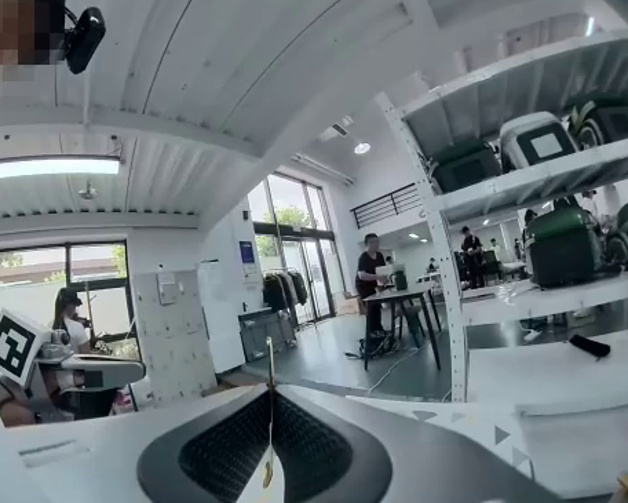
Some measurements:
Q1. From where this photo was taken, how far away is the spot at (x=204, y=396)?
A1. 2.06m.

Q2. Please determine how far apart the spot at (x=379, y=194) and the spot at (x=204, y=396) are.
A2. 6.94m.

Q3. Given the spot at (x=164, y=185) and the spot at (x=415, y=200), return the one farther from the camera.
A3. The spot at (x=415, y=200).

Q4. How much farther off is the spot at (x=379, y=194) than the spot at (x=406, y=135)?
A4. 5.96m.

